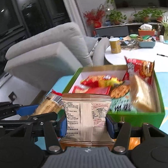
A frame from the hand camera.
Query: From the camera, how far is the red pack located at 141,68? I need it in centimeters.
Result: About 30.8cm.
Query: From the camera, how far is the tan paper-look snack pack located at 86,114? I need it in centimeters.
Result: About 12.8cm.
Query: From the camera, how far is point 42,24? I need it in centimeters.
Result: About 152.4cm.
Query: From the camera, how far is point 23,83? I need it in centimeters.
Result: About 114.4cm.
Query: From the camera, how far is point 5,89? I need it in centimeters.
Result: About 92.4cm.
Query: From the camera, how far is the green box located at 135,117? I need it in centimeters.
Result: About 20.6cm.
